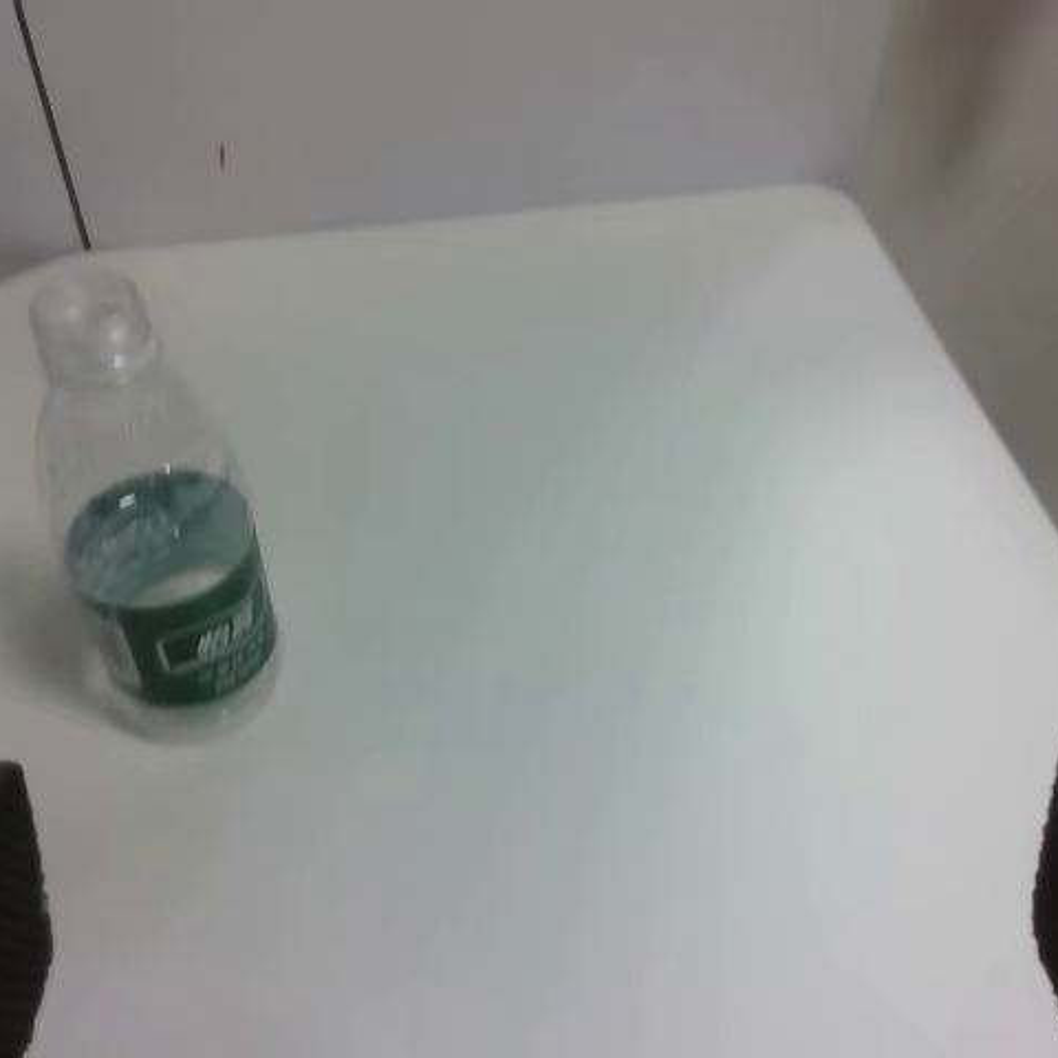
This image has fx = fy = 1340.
Prompt: To hide the bottle seen at (137,472), which half of the photo should you cover, the right or left?
Response: Left

Prompt: If a hand at the photo's centre reaches for the bottle seen at (137,472), does it go right or left?
Response: Left

